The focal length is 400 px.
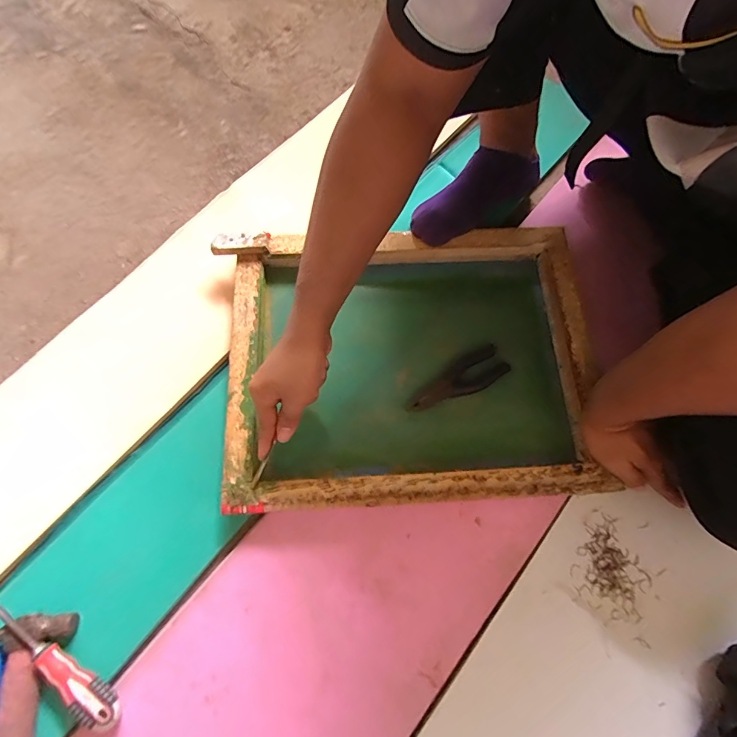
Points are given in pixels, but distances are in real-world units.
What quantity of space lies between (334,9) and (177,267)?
570mm

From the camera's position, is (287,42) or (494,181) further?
(287,42)

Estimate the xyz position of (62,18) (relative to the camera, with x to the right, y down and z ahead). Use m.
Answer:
(-0.551, -0.630, 0.727)

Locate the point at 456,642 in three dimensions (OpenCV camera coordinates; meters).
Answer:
(0.097, 0.302, 0.446)

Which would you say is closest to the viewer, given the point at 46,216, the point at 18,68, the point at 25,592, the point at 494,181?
the point at 25,592

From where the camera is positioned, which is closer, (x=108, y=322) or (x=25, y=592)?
(x=25, y=592)

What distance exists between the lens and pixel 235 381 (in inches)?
20.00

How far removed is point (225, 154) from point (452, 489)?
0.626m

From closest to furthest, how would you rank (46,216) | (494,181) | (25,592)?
(25,592), (494,181), (46,216)

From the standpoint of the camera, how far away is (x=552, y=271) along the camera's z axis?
1.861 ft

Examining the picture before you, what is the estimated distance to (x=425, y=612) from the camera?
454mm

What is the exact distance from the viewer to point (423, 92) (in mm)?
342

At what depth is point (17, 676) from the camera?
40.9cm

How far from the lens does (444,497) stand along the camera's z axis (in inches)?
18.54

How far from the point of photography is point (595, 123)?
445 mm

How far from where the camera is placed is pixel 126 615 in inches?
17.82

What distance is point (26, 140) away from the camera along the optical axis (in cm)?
65.9

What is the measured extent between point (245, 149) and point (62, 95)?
32.8 centimetres

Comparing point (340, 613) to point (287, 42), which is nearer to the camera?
point (340, 613)

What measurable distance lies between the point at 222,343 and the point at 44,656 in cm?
51.2

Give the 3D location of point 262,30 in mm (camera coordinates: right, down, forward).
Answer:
(-192, -616, 736)

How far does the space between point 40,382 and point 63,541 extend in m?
0.241

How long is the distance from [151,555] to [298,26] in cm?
89.7
